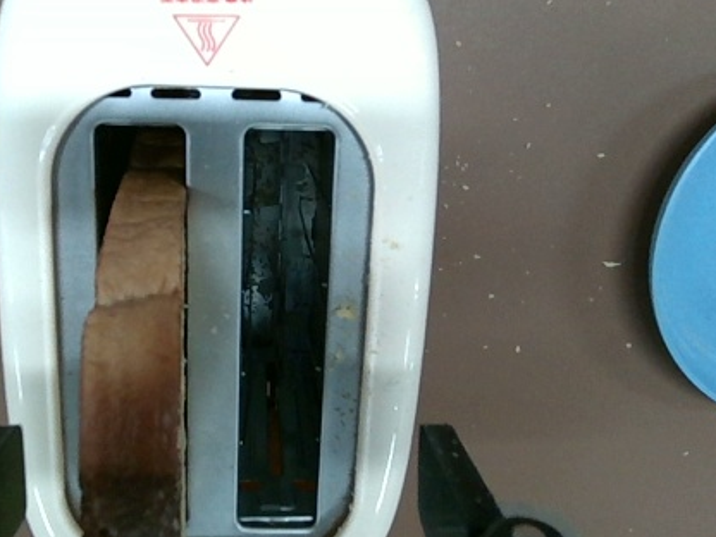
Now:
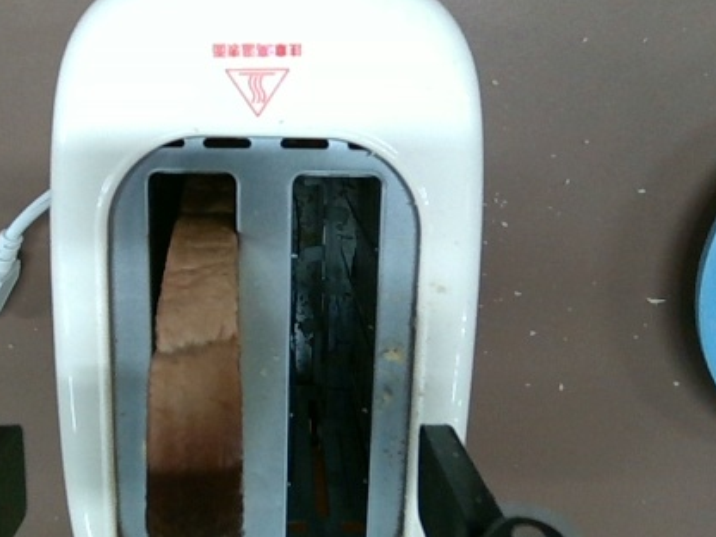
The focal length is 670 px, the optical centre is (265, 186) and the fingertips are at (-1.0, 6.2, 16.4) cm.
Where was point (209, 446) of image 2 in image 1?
[145, 400]
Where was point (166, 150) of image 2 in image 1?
[111, 100]
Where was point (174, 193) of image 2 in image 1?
[123, 148]
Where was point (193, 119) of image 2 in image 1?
[140, 68]
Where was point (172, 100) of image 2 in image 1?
[118, 47]
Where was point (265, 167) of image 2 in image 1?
[216, 120]
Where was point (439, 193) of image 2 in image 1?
[394, 148]
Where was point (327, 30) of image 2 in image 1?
out of view
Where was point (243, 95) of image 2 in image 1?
[192, 43]
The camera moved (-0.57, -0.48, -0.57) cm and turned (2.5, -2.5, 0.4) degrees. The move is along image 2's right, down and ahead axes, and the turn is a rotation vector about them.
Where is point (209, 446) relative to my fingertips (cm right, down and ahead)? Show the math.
Match in image 1: (145, 400)
Lens distortion: small
Corrected for the turn = (145, 400) rotated by (-2.5, 2.5, -0.4) degrees = (175, 432)
Parallax in x = 175 − 209 = -34 px
Pixels from centre = 175 − 265 = -90 px
Depth = (focal length × move right − pixels from centre × move ahead) / parallax = (670 × (-0.57) − (-90) × (-0.57)) / (-34) = (-381.9 − 51.3) / (-34) = -433.2 / (-34) = 12.7 cm
Right of the camera = (x − centre x) × depth / focal length = (209 − 265) × 12.7 / 670 = -1.1 cm
Down from the camera = (y − centre y) × depth / focal length = (446 − 186) × 12.7 / 670 = 4.9 cm
Offset = (right, down, depth) − fingertips = (-1.1, 4.9, 12.7) − (-1.0, 6.2, 16.4) = (-0.1, -1.3, -3.7) cm
Would the fingertips close on that exact spot? maybe
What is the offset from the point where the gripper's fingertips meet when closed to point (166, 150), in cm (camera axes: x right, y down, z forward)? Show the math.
Match in image 1: (111, 100)
Lens distortion: small
Corrected for the turn = (111, 100) rotated by (-2.5, 2.5, -0.4) degrees = (142, 131)
Parallax in x = 142 − 166 = -24 px
Pixels from centre = 142 − 265 = -123 px
Depth = (focal length × move right − pixels from centre × move ahead) / parallax = (670 × (-0.57) − (-123) × (-0.57)) / (-24) = (-381.9 − 70.11) / (-24) = -452.01 / (-24) = 18.8 cm
Right of the camera = (x − centre x) × depth / focal length = (166 − 265) × 18.8 / 670 = -2.8 cm
Down from the camera = (y − centre y) × depth / focal length = (150 − 186) × 18.8 / 670 = -1.0 cm
Offset = (right, down, depth) − fingertips = (-2.8, -1.0, 18.8) − (-1.0, 6.2, 16.4) = (-1.8, -7.2, 2.4) cm
Would the fingertips close on that exact spot? no
